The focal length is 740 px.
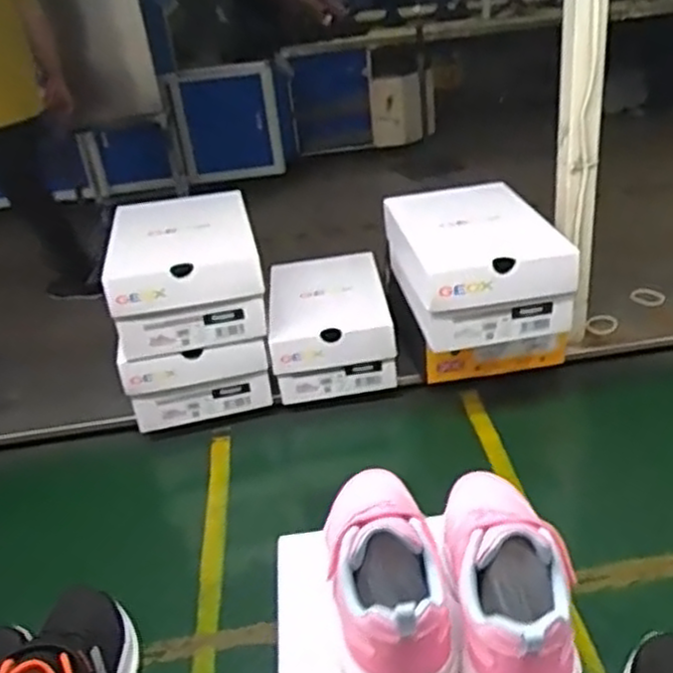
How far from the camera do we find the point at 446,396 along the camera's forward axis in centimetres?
104.5

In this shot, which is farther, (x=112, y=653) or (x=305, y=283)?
(x=305, y=283)

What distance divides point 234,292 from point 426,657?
21.79 inches

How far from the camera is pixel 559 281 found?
86.3 centimetres

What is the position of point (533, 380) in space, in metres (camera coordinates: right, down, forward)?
(0.285, 0.063, 1.056)

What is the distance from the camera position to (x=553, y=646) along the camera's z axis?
43.5cm

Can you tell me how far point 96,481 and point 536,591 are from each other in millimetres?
690

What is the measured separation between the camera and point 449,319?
0.86 meters

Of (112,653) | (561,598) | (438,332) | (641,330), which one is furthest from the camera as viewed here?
(641,330)

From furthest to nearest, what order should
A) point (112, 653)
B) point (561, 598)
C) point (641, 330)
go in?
point (641, 330)
point (112, 653)
point (561, 598)

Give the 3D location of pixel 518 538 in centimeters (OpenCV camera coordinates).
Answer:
(12.6, 14.0, 50.3)

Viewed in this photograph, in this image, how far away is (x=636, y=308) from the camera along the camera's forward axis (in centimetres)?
115.4

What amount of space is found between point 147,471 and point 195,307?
0.25 m

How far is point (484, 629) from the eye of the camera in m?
0.46

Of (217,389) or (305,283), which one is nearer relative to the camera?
(217,389)

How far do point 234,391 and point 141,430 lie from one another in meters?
0.13

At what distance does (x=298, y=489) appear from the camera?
1071mm

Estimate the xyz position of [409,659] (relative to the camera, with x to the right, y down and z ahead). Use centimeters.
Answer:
(4.7, 21.0, 47.1)

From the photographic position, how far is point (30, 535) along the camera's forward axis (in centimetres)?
97.8

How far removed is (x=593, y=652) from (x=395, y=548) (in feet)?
0.87

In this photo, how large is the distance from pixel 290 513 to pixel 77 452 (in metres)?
0.31

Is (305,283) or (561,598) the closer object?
(561,598)

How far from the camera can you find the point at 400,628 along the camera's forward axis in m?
0.45
